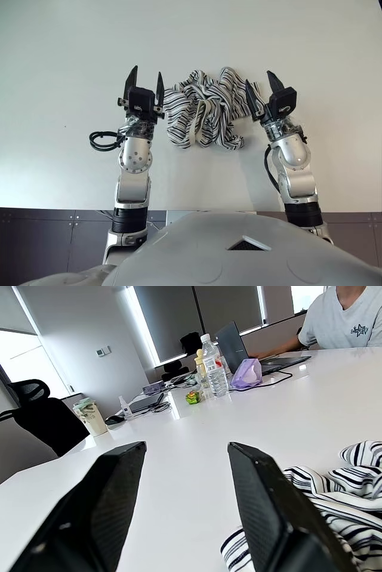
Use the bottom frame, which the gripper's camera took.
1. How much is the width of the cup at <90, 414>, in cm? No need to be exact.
8 cm
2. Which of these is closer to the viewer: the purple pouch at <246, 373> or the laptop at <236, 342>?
The purple pouch
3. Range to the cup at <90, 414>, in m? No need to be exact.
0.73 m
